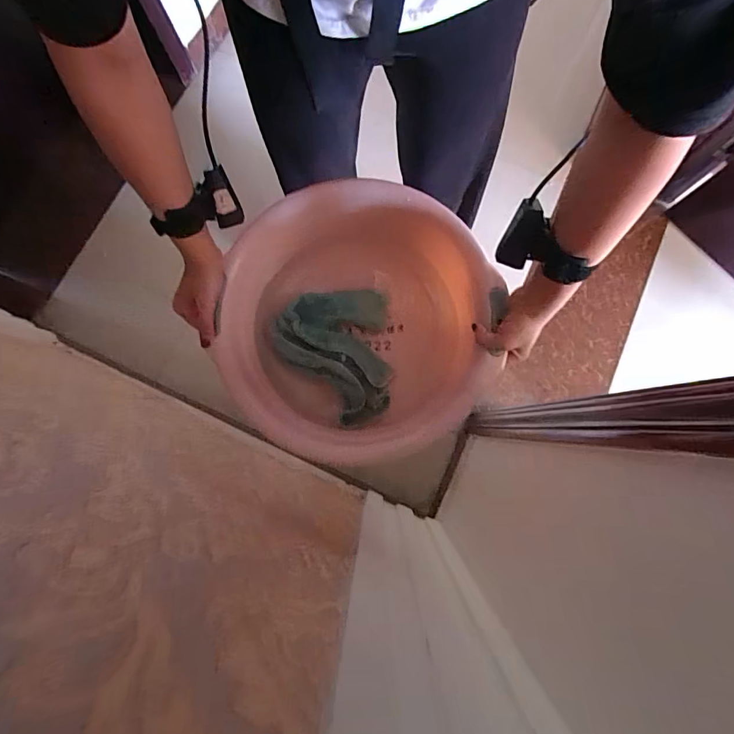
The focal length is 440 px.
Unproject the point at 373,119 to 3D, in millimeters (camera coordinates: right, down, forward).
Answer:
(10, -409, 685)

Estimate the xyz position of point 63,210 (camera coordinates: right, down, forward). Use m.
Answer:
(-0.853, -0.446, 1.187)

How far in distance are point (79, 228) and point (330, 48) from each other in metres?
1.09

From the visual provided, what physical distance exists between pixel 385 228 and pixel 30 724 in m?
0.63

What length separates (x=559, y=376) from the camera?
1153 mm

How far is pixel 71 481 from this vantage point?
0.40 meters

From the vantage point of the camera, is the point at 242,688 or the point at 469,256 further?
the point at 469,256

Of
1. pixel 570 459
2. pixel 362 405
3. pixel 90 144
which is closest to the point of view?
pixel 362 405

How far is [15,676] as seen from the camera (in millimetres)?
202

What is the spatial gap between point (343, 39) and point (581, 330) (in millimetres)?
958

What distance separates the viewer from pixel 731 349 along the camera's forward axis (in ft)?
3.96

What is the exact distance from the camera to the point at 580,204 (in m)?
0.39

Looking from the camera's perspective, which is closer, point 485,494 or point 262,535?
point 262,535

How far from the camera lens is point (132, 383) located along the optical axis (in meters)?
1.04

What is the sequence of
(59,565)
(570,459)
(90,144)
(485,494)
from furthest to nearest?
1. (90,144)
2. (485,494)
3. (570,459)
4. (59,565)

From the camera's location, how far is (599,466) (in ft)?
2.26

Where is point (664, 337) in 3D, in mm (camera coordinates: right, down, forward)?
(859, -92, 1279)

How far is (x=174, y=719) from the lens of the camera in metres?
0.22

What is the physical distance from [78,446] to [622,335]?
1.21 metres

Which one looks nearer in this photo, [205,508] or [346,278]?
[205,508]

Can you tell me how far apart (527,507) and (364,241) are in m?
0.53

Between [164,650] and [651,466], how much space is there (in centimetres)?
59.8

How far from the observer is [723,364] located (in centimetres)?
122.9
